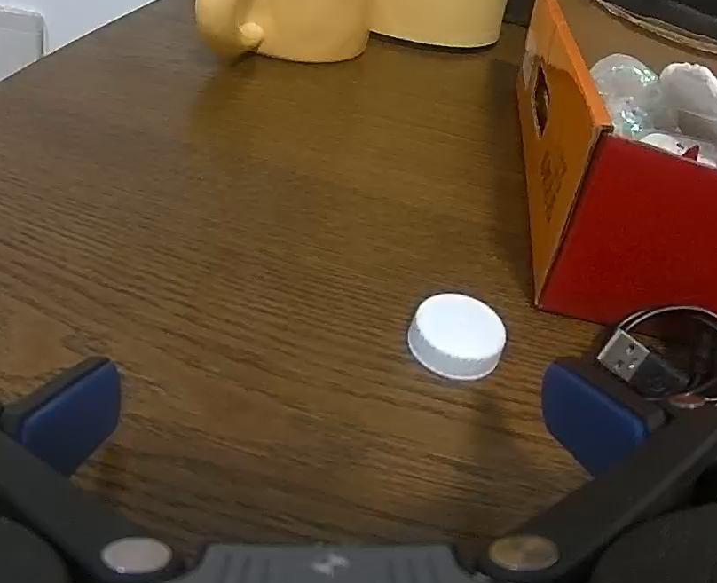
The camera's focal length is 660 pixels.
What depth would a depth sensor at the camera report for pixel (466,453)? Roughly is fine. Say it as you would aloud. Eighteen centimetres
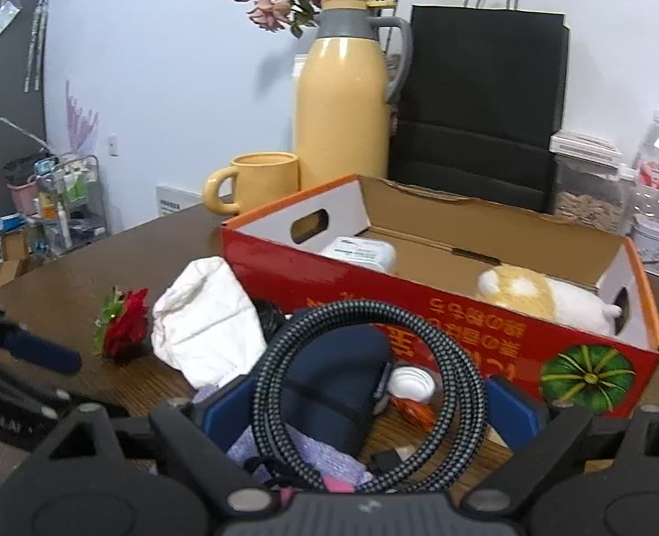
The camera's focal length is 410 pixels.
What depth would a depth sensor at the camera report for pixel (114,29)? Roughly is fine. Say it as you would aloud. One hundred thirty centimetres
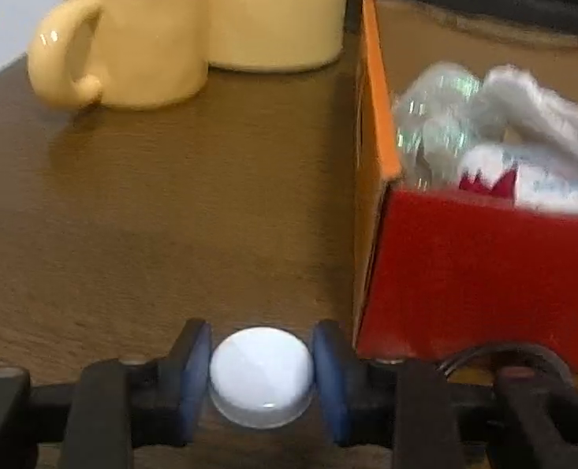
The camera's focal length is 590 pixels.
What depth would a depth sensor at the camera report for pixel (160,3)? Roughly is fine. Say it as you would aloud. Thirty-two centimetres
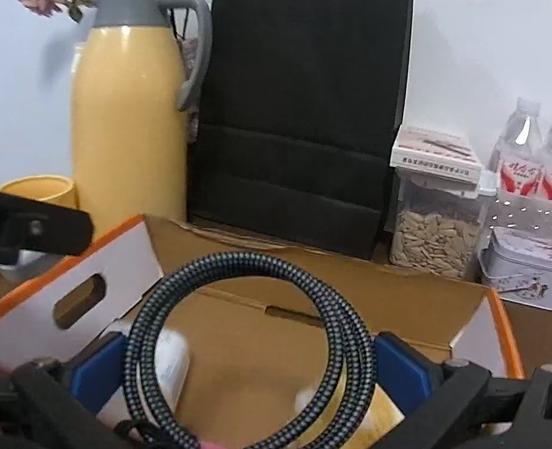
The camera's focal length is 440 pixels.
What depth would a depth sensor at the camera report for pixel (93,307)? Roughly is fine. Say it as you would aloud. Thirty-three centimetres
